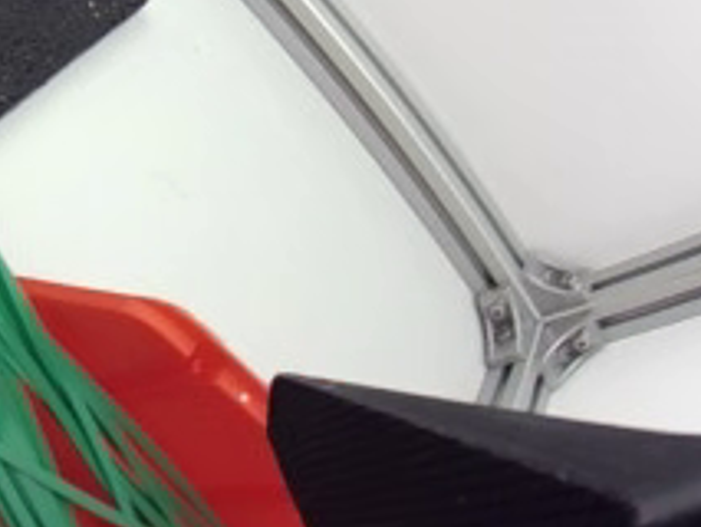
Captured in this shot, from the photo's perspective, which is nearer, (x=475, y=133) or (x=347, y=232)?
(x=347, y=232)

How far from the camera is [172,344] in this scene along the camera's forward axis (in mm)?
228

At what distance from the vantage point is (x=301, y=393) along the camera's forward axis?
0.100 meters

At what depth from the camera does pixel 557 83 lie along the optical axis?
19.31 inches

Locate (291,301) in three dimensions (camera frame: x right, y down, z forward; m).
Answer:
(-0.034, 0.022, 0.433)

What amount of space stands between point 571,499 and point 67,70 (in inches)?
14.34

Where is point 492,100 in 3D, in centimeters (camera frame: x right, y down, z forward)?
(10.5, -10.9, 51.8)

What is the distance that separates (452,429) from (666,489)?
2.6 cm

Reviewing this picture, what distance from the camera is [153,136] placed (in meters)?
0.390

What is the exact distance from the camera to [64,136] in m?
0.349

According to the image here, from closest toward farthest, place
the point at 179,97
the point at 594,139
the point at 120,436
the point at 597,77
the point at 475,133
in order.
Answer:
1. the point at 120,436
2. the point at 179,97
3. the point at 597,77
4. the point at 594,139
5. the point at 475,133

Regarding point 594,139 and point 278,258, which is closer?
point 278,258

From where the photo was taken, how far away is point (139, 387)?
0.824 feet

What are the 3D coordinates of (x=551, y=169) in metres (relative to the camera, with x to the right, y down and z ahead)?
(0.151, -0.063, 0.535)

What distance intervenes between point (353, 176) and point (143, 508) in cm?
28.9

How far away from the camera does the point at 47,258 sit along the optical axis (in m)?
0.326

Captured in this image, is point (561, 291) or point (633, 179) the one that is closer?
point (633, 179)

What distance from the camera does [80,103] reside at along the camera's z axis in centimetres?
36.2

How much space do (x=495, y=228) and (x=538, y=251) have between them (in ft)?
0.161

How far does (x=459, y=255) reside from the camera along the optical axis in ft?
1.850

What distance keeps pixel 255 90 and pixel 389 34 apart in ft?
0.380

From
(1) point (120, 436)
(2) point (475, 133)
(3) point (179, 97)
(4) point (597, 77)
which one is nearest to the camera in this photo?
(1) point (120, 436)

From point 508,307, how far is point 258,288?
0.227 meters
